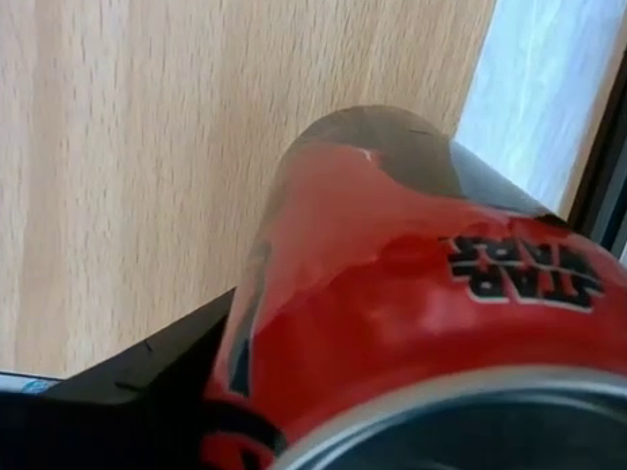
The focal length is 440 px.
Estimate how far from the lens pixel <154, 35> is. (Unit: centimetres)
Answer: Around 13.1 cm
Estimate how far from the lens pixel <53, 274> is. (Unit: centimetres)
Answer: Around 16.2 cm
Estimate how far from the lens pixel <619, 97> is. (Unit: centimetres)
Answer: Around 17.5 cm
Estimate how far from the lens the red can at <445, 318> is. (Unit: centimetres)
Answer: Around 5.0 cm
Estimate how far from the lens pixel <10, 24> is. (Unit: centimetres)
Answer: Around 13.1 cm
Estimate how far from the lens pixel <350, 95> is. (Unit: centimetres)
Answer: Around 13.7 cm
